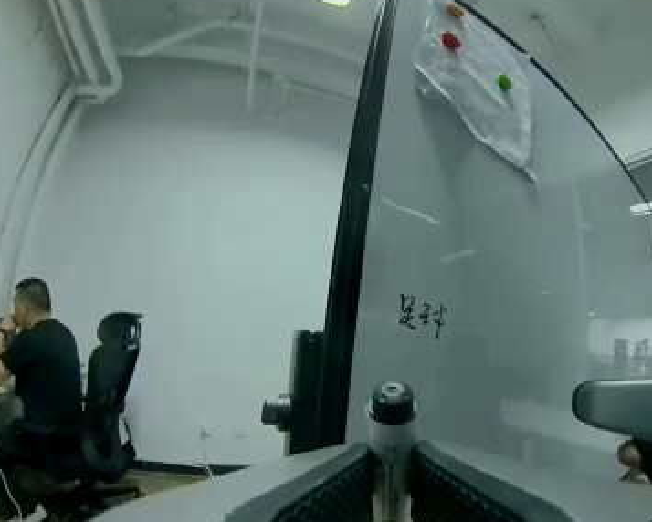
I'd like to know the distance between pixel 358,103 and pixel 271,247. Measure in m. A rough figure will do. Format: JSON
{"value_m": 1.9}

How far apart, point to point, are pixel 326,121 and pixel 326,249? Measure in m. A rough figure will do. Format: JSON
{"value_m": 1.2}

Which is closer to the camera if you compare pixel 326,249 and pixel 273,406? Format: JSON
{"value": "pixel 273,406"}

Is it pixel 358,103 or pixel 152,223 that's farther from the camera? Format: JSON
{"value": "pixel 152,223"}

